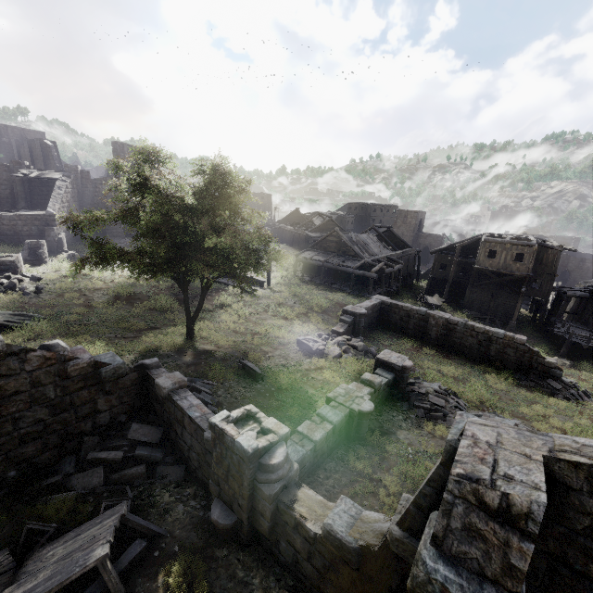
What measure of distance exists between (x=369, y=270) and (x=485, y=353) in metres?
16.8

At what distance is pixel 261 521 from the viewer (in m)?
6.38

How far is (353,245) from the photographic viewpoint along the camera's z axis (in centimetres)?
3650

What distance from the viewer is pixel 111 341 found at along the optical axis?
594 inches

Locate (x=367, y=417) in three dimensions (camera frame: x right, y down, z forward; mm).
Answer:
(2630, 4486, 11000)

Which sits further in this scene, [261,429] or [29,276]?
[29,276]

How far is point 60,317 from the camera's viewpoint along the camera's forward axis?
54.3 ft

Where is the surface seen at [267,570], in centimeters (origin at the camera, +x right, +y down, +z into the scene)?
(-64, 599, 648)

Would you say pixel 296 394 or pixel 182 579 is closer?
pixel 182 579

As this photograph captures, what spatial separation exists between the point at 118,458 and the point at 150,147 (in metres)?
11.7

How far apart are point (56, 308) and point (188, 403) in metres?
14.6

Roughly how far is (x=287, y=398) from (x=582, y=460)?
1102cm

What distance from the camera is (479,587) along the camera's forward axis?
2.64 metres

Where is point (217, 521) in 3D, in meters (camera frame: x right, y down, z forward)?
(-1.76, 5.00, 6.59)

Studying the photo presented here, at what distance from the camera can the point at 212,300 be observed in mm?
22812

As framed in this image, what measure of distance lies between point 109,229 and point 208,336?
2566cm

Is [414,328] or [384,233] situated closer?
[414,328]

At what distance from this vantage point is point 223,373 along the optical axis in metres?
13.8

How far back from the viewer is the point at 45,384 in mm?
7363

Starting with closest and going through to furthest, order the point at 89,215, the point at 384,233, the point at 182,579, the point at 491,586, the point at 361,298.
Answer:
the point at 491,586 < the point at 182,579 < the point at 89,215 < the point at 361,298 < the point at 384,233

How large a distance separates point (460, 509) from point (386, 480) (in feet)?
24.2

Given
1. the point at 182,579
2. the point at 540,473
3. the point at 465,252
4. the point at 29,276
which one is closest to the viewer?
the point at 540,473

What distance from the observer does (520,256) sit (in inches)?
1465
